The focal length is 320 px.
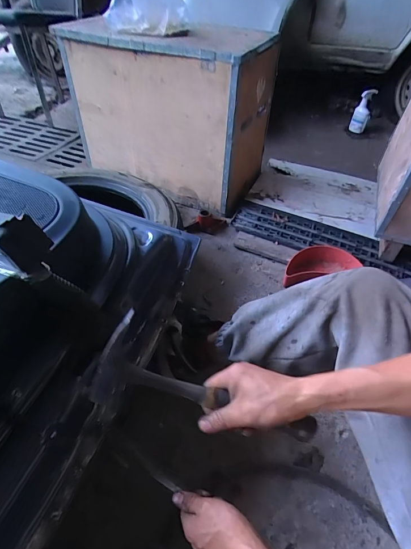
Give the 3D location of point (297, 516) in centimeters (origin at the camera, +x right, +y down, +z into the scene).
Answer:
(17.6, 46.2, 58.2)

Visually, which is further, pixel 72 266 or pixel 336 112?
pixel 336 112

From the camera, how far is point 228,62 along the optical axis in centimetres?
89.7

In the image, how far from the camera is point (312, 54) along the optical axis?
169.7cm

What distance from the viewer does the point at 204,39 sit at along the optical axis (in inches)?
40.29

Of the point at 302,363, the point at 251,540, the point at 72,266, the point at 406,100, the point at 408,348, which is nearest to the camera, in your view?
the point at 251,540

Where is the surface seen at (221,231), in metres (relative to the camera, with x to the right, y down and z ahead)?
(0.063, -0.163, 1.209)

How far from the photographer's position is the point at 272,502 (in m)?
0.60

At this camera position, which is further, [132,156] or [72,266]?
[132,156]

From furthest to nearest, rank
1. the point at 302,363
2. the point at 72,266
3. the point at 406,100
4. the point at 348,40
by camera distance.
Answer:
1. the point at 406,100
2. the point at 348,40
3. the point at 302,363
4. the point at 72,266

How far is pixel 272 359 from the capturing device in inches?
23.17

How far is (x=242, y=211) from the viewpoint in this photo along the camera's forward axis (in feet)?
4.15

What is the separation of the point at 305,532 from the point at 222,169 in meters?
1.05

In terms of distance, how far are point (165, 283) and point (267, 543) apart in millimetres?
518

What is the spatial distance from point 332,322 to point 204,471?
40.6 centimetres

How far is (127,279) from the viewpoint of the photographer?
0.61 metres

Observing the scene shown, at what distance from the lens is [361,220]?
123.0 cm

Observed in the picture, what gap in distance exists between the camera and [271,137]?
5.874 ft

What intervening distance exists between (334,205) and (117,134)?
89.5 centimetres

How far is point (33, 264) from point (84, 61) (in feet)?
3.24

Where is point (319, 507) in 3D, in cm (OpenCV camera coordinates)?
(22.2, 45.5, 59.6)

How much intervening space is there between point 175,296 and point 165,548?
1.440ft

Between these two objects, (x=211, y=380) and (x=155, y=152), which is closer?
(x=211, y=380)
